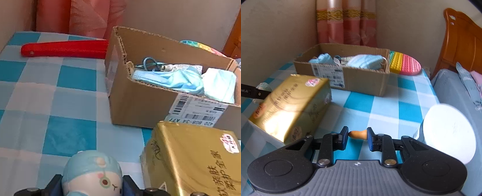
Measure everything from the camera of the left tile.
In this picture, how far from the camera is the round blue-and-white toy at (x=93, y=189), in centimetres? 11.6 cm
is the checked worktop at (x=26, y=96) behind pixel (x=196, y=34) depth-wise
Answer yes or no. no
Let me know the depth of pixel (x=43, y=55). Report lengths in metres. 0.342 m
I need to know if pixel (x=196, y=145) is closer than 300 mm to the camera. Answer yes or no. yes
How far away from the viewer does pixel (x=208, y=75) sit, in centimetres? 30.8 cm
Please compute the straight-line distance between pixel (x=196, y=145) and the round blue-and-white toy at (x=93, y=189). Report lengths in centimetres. 10.2 cm
